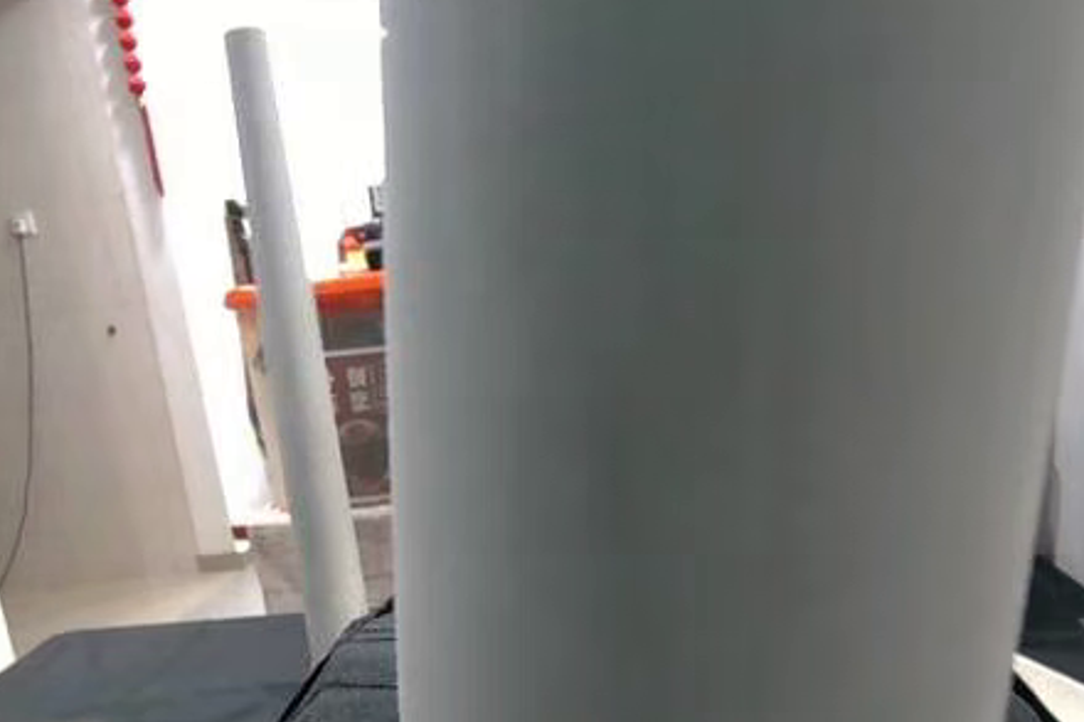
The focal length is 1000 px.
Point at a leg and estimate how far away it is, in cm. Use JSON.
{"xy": [735, 516], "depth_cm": 5.4}
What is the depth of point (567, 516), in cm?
5.5
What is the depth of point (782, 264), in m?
0.050
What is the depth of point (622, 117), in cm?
4.9
